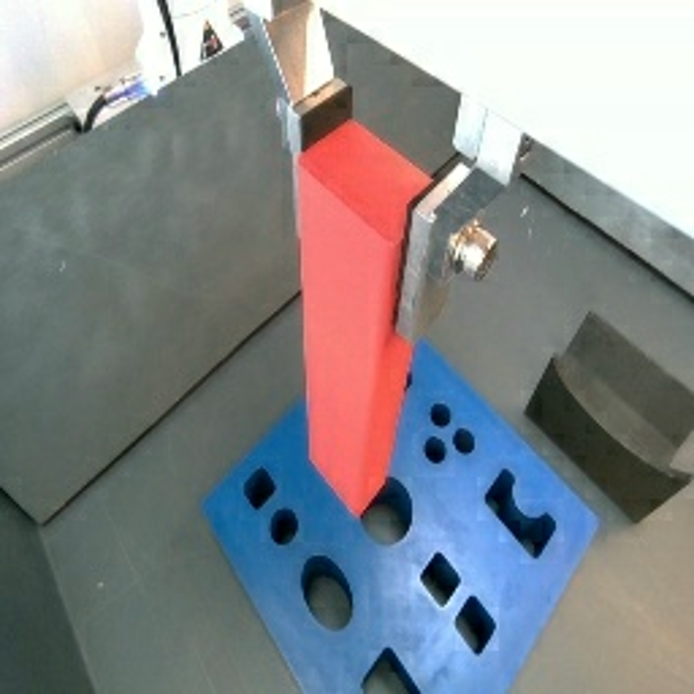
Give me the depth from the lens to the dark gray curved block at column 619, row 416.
418 mm

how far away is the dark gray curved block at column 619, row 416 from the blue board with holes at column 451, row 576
228 mm

